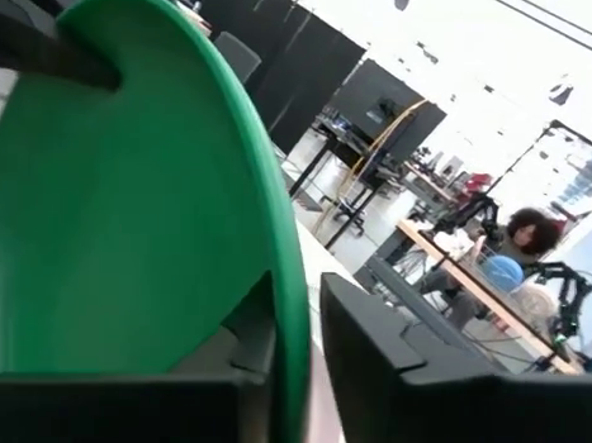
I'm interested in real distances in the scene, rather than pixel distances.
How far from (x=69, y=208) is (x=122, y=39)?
0.282 feet

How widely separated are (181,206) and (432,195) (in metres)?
5.082

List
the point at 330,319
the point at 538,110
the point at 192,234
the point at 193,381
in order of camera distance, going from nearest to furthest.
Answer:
the point at 193,381, the point at 330,319, the point at 192,234, the point at 538,110

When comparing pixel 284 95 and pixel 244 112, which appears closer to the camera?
pixel 244 112

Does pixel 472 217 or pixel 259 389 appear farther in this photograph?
pixel 472 217

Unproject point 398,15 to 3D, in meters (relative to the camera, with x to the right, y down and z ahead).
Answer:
(1.212, -2.451, 4.940)

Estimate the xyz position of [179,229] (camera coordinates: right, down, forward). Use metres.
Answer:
(-0.043, 0.003, 0.147)

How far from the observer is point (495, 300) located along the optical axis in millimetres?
2243

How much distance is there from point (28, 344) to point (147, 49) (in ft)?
0.513

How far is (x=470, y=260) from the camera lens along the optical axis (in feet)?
7.801

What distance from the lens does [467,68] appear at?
15.895ft

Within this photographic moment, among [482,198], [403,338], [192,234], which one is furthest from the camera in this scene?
[482,198]

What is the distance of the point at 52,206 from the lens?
0.198 meters

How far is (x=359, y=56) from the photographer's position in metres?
4.966

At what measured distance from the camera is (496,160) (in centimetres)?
493.3

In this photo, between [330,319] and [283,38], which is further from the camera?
[283,38]

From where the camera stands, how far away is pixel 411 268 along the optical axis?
306.6 centimetres

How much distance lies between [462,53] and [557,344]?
370.2 centimetres

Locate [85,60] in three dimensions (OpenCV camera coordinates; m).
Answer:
(-0.089, -0.069, 0.167)

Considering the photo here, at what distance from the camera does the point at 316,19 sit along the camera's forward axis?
196.93 inches

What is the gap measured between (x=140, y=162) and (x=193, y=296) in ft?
0.202

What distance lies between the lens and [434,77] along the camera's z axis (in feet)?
16.290
